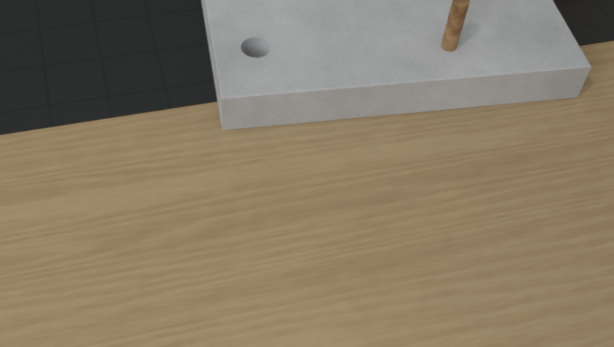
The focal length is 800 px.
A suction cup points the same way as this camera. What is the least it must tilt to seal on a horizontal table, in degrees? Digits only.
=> 39
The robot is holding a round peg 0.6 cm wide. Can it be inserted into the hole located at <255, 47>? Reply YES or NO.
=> YES
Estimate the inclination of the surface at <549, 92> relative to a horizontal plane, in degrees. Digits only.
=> 90
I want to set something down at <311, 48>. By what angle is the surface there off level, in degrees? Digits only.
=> 0
